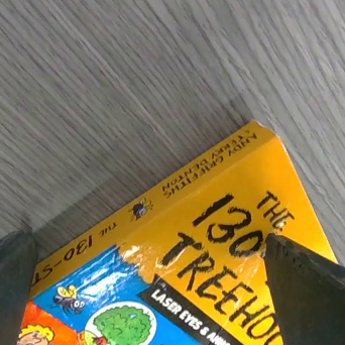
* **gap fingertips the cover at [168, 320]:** 3.3 centimetres
